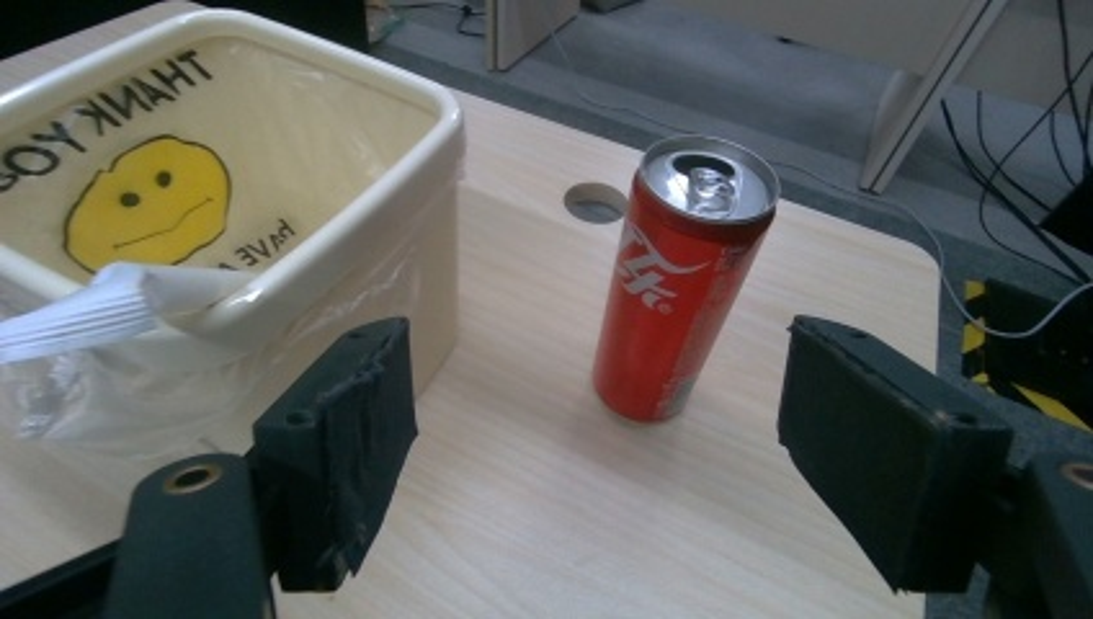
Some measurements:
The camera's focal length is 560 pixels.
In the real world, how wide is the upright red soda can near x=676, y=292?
Around 5.2 cm, I'd say.
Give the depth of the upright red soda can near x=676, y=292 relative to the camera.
Around 22.7 cm.
